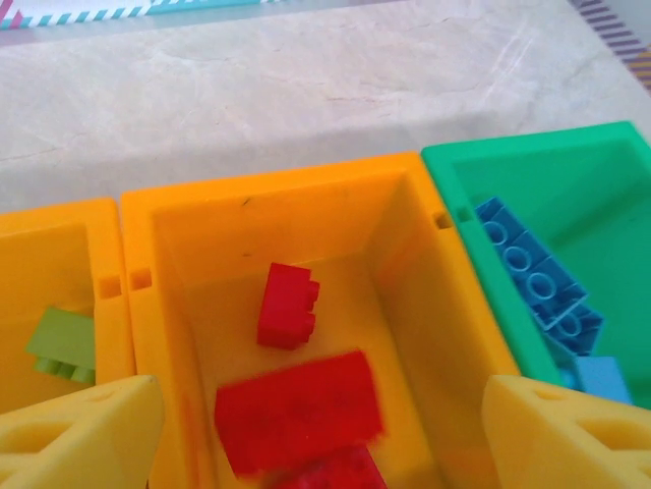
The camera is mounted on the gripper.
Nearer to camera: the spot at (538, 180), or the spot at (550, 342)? spot at (550, 342)
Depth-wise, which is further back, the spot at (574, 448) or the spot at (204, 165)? spot at (204, 165)
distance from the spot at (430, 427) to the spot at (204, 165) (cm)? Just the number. 19.0
